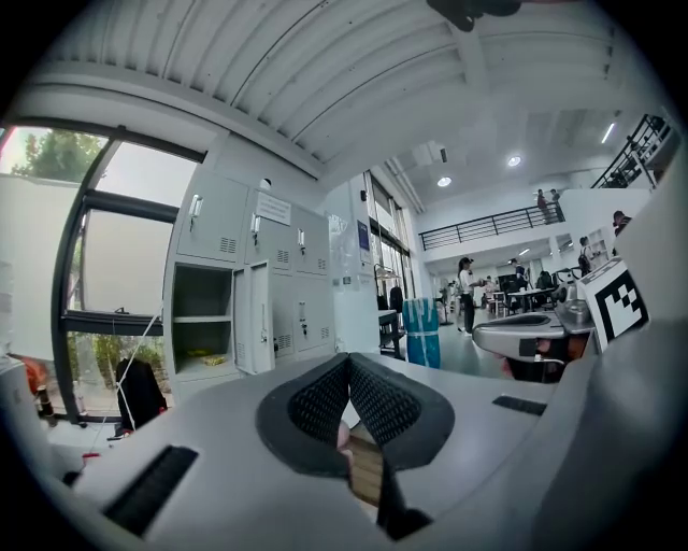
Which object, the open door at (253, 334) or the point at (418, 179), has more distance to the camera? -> the point at (418, 179)
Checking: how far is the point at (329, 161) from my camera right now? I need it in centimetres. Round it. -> approx. 177 centimetres
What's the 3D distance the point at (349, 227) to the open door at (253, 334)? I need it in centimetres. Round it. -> approx. 128 centimetres
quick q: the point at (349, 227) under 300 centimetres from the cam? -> yes
